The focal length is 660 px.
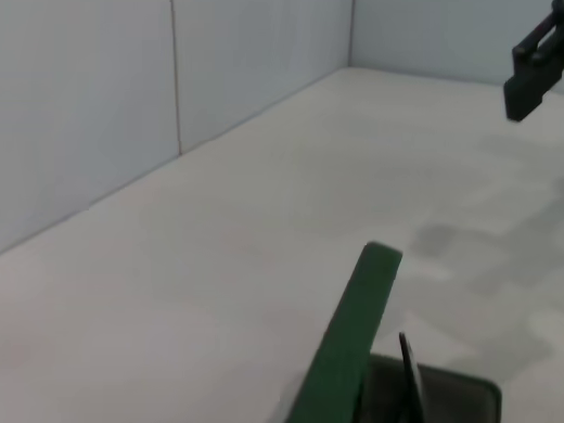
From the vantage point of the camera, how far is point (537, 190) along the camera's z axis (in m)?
0.524

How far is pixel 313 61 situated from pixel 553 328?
47.7 cm

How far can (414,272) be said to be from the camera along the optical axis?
0.409m

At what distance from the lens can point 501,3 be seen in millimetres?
759

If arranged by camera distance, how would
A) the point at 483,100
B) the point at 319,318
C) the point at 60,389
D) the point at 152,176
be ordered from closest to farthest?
the point at 60,389, the point at 319,318, the point at 152,176, the point at 483,100

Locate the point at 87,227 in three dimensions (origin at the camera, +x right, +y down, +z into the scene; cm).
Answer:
(-13.3, 1.1, 44.8)

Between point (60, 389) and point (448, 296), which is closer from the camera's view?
point (60, 389)

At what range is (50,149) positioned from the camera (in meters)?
0.420

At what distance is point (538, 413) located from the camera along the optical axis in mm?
305

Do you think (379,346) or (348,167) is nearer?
(379,346)

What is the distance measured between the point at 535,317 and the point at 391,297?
7.7cm

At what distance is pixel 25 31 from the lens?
0.379m

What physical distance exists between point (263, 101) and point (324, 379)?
494 mm

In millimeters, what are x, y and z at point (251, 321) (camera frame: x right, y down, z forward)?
(-17, 60, 359)

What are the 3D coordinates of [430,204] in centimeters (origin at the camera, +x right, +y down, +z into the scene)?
(11.0, -0.5, 49.7)

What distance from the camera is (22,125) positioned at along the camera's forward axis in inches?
15.49

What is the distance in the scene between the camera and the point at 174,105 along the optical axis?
533 millimetres

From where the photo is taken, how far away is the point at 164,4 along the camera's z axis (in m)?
0.489

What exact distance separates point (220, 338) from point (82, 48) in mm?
213

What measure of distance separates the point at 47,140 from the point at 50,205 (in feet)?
0.148

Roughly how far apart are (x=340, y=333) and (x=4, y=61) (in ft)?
0.852

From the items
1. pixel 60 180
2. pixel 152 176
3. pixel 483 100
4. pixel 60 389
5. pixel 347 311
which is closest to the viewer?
pixel 347 311

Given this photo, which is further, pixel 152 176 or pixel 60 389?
pixel 152 176
